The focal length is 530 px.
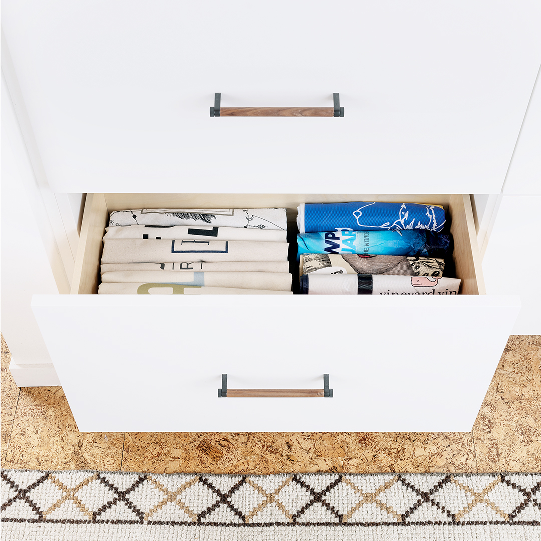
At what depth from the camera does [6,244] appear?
0.77 meters

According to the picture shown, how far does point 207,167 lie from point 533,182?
0.44m

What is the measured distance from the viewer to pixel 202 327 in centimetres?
65

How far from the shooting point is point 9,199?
2.31 feet

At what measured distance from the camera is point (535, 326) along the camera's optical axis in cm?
101

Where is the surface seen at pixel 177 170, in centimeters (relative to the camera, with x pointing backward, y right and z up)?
(-71, -13, 13)

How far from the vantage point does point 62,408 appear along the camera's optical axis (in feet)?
3.41

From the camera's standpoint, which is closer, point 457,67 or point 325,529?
point 457,67

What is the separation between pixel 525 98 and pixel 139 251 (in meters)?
0.61

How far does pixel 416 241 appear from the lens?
2.96 feet

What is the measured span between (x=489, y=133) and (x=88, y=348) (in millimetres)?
579

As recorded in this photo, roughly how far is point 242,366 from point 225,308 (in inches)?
4.7

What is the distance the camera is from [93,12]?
56cm

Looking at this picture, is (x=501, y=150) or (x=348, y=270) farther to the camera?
(x=348, y=270)

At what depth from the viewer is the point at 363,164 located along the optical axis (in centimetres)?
70

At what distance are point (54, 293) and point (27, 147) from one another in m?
0.27

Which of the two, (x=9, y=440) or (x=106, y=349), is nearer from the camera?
(x=106, y=349)

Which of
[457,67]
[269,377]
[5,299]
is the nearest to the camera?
[457,67]

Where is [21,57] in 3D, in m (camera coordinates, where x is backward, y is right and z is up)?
(-0.60, -0.28, 0.24)

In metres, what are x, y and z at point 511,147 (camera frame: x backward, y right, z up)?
(-0.68, 0.31, 0.16)

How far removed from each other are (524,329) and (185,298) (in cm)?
73

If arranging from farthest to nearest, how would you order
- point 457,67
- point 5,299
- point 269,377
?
point 5,299, point 269,377, point 457,67

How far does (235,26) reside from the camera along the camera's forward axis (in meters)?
0.57
